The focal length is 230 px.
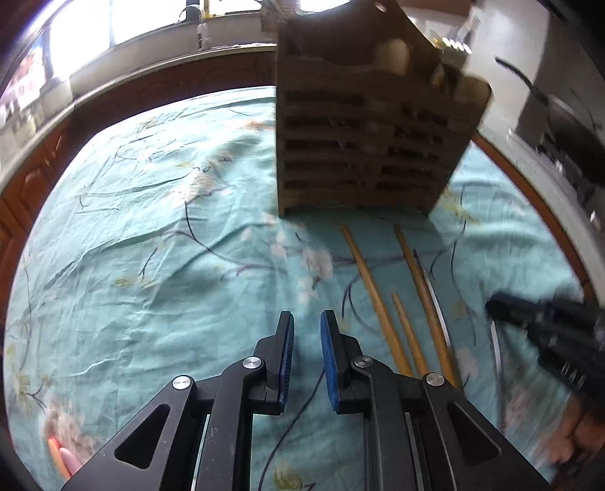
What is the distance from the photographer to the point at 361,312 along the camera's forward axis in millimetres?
136

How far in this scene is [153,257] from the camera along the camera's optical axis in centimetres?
14.1

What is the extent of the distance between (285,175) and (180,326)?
11.6 centimetres

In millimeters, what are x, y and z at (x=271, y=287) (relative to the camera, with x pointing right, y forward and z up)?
(-21, 140, -17)

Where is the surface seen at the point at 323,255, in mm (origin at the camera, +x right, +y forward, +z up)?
(11, 156, 2)

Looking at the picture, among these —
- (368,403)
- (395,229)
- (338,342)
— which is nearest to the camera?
(368,403)

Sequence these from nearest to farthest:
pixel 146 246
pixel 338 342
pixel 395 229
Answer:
pixel 338 342
pixel 146 246
pixel 395 229

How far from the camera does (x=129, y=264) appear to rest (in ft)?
0.447

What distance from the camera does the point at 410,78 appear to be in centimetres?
9.2

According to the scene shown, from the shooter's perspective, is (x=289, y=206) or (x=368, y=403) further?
(x=289, y=206)

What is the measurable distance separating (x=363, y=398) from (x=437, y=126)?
0.522ft

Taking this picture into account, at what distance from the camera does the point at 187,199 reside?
0.172m

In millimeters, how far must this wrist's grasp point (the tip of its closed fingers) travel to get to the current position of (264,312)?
24

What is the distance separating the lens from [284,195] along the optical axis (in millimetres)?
161

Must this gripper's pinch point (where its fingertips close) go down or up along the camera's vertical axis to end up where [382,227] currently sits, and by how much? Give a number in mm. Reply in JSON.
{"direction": "up", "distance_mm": 60}

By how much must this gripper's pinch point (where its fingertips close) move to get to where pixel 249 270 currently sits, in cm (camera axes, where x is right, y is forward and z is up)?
(-3.6, 1.4, 2.8)

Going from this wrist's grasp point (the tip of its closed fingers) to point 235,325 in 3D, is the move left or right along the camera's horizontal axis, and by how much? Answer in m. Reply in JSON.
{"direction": "left", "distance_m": 0.040}

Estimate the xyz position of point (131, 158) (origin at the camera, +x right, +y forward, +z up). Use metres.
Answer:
(-0.224, 0.215, 0.128)

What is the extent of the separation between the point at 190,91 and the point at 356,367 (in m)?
1.315

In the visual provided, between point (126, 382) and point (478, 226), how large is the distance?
32.5 cm

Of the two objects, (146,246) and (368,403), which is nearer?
(368,403)

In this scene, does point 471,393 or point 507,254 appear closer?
point 471,393

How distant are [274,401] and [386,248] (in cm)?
13.5

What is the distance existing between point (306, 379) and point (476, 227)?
217mm

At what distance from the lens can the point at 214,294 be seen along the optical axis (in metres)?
0.133

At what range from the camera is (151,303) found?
124 millimetres

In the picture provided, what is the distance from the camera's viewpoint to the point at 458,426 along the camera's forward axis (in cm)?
4.5
